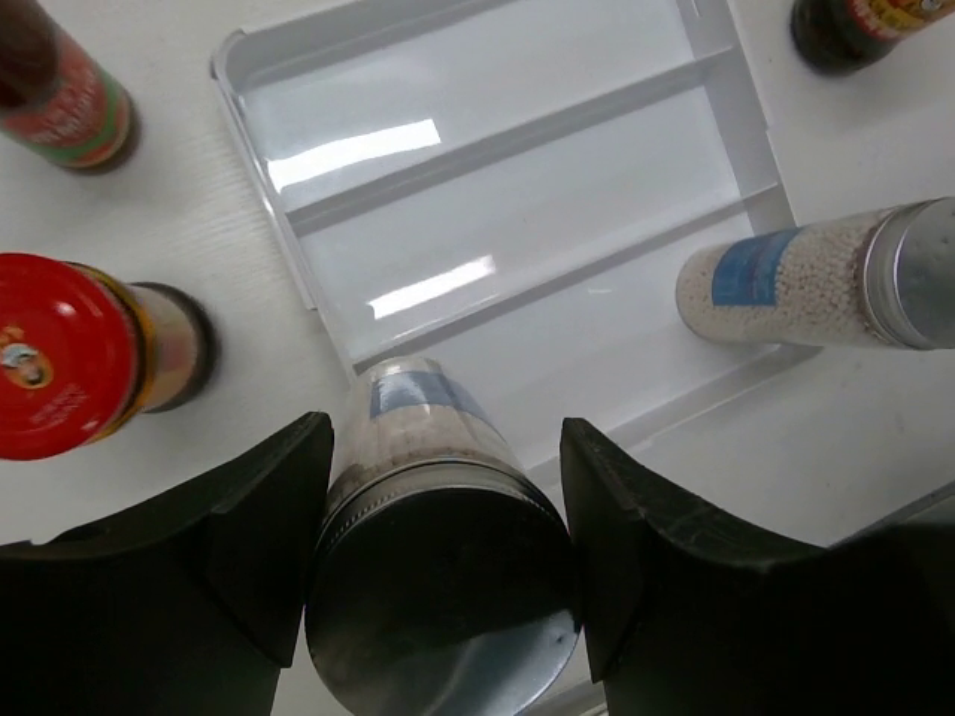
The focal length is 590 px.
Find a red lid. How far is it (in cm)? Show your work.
Position in the image: (67, 342)
Edge pixels: (68, 266), (68, 449)
Apparent span = 449 - 266 = 183 px
True span ≈ 5.9 cm
Distance = focal length · true span / apparent span = 590 · 5.9 / 183 = 19.0 cm
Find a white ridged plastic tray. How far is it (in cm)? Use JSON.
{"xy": [493, 178], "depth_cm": 33.3}
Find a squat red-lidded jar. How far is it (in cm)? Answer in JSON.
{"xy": [100, 351], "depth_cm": 18.6}
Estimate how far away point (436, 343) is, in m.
0.33
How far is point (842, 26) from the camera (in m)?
0.34
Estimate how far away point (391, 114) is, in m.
0.32
